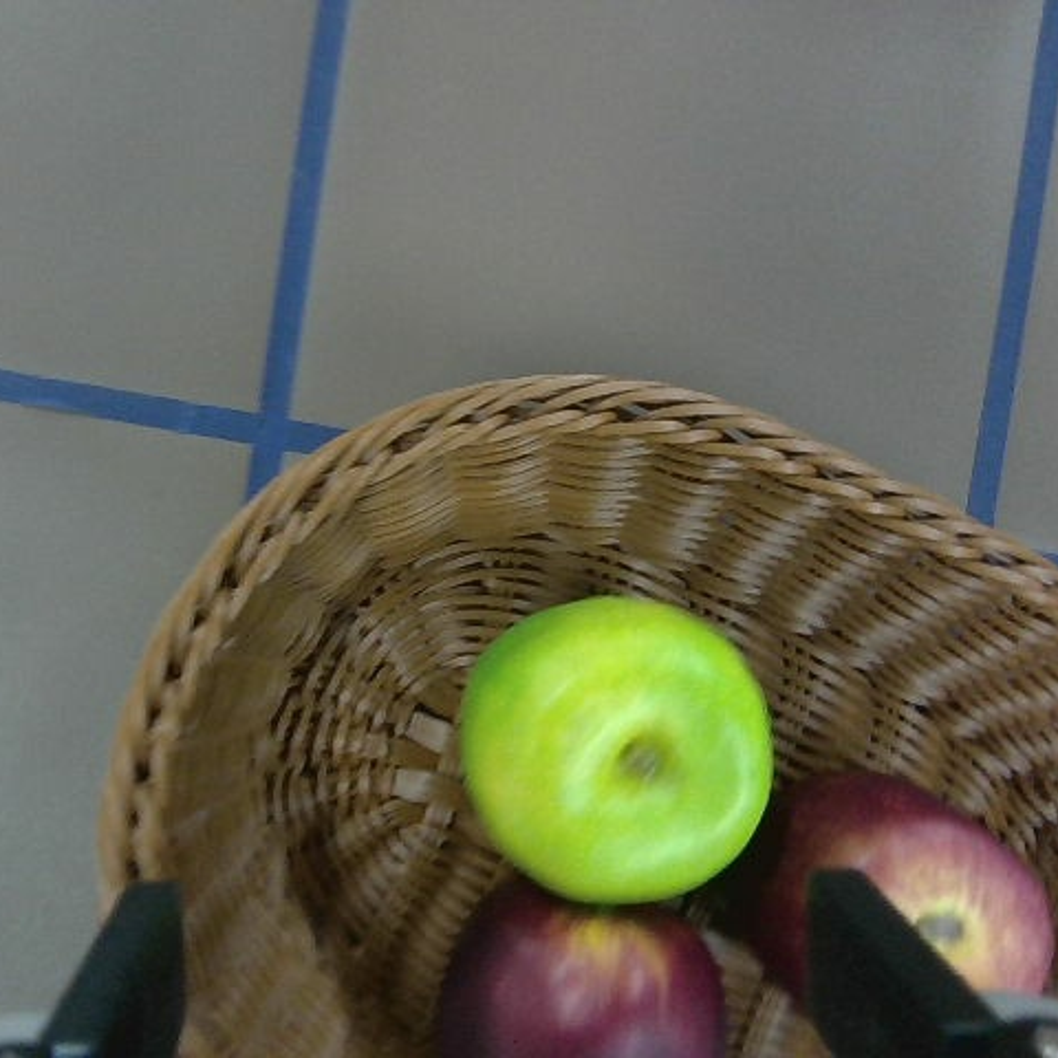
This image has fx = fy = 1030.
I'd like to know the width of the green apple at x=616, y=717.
Something like 3.1 inches.
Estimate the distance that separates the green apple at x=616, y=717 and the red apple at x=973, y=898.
~4.1 inches
